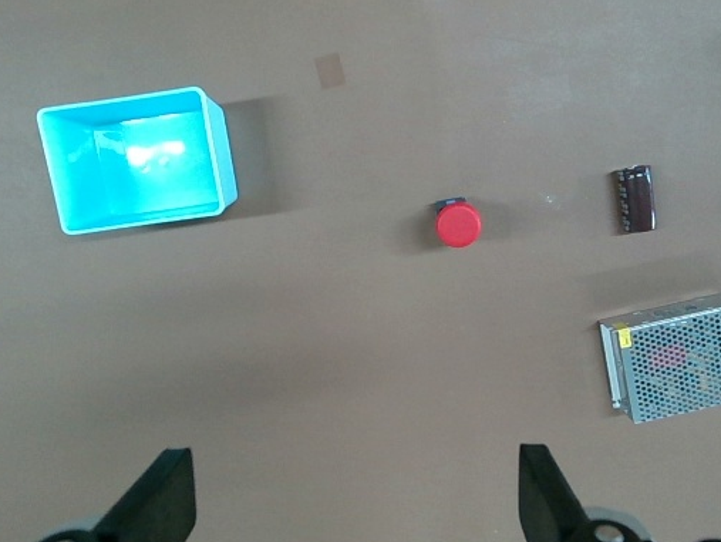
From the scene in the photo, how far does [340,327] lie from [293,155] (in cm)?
17.7

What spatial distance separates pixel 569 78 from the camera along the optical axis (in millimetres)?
505

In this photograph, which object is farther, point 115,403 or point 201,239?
point 115,403

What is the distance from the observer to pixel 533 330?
0.553m

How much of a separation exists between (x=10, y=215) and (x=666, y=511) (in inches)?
29.34

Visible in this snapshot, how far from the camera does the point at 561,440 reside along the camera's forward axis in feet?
1.878

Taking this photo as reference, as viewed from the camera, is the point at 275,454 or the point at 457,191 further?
the point at 275,454

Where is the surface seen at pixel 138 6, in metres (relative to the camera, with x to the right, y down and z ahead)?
(-0.207, -0.248, 0.517)

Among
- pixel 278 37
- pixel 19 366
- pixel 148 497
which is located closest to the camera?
pixel 148 497

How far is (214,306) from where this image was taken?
0.567 metres

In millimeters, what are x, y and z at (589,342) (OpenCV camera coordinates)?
(234, 73, 551)

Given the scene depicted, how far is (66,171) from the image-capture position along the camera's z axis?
19.55 inches

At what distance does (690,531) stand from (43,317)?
2.361ft

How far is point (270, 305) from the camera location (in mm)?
563

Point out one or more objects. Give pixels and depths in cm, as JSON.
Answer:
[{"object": "red button", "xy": [460, 225], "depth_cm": 46.3}, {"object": "cyan box", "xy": [138, 160], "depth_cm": 54.3}]

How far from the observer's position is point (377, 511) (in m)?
0.599

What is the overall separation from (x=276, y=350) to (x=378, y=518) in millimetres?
215

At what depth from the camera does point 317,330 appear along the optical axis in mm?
565
